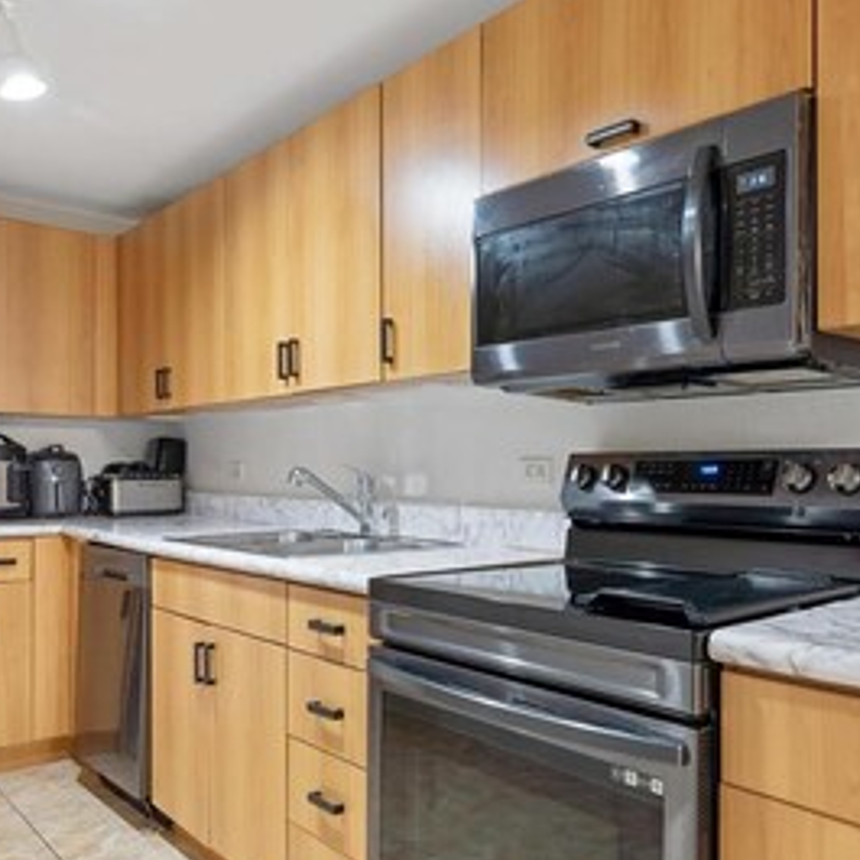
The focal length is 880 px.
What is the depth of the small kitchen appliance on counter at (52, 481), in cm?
373.6
